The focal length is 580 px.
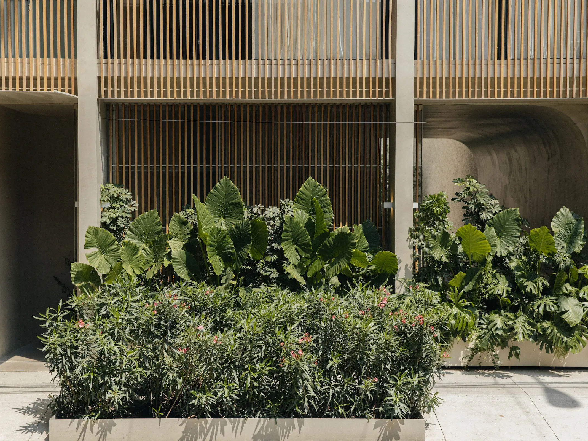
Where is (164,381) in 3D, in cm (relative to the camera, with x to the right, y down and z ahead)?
(-126, 157, 566)

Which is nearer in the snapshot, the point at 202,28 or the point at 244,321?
the point at 244,321

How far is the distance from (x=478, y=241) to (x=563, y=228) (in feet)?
4.91

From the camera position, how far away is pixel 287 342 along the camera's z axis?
18.4ft

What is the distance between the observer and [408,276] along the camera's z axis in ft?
27.9

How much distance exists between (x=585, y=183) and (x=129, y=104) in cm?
719

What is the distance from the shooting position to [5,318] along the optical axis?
31.7ft

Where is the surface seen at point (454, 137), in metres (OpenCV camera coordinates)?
(3.79, -1.97, 13.72)

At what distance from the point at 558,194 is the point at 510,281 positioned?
2.91 meters

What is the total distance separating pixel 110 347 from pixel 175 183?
12.9 feet

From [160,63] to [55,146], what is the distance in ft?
12.9

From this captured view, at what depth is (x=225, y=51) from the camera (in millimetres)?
8936

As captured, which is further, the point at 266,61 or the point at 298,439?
the point at 266,61

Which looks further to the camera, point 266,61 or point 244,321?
point 266,61

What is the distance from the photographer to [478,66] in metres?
8.53

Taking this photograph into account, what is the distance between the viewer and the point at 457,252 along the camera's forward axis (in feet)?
27.5

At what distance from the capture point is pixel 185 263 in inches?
317

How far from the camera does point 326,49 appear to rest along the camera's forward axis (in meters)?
8.63

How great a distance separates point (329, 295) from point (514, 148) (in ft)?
26.3

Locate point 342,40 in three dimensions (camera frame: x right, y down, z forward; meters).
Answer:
(0.72, -2.68, 8.63)

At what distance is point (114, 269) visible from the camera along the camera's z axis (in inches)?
308
